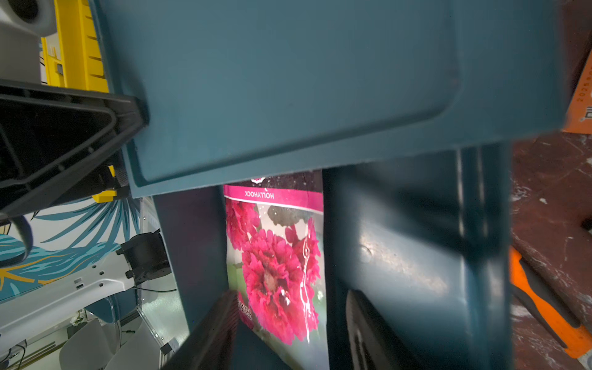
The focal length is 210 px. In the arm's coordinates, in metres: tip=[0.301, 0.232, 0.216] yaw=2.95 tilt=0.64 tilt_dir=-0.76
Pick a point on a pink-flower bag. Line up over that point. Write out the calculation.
Pink-flower bag: at (274, 207)
Spot straight below the gripper: (319, 270)
Offset right in the picture ≈ -0.035 m
Offset up in the picture ≈ 0.029 m
Picture right, in the arm's axes = (cos(yaw), sin(yaw)) = (cos(2.95), sin(2.95)) = (-0.982, 0.190)
Picture up, in the arm's axes = (-sin(yaw), cos(yaw)) = (-0.190, -0.982)
Move = offset right * picture right + offset up * picture up = -0.035 * (-0.982, 0.190) + 0.029 * (-0.190, -0.982) = (0.029, -0.035) m
New position = tip + move = (0.301, 0.232) + (0.029, -0.035) = (0.330, 0.197) m
Length of the move = sqrt(0.029^2 + (-0.035)^2) = 0.045 m
Lined up to begin with (within 0.02 m)? 0.045 >= 0.02, so no
